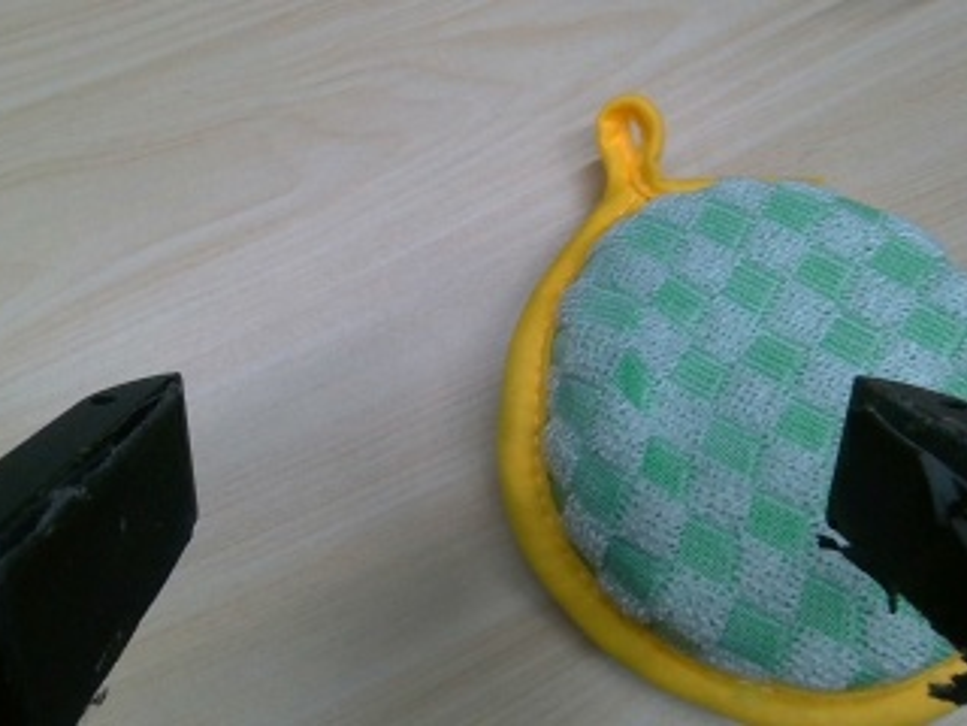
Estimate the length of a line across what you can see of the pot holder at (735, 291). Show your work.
True size ≈ 11.3 cm
Opposite edges: (662, 685), (860, 207)
Size in pixels = √((860 - 662)² + (685 - 207)²) = 517 px
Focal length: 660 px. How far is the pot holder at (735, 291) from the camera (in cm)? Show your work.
Depth = focal length · true size / size in pixels = 660 · 11.3 / 517 = 14.4 cm
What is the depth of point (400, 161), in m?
0.18
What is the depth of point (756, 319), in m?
0.14
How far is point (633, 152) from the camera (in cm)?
17.2
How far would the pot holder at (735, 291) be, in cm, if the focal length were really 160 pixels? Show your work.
Depth = focal length · true size / size in pixels = 160 · 11.3 / 517 = 3.5 cm
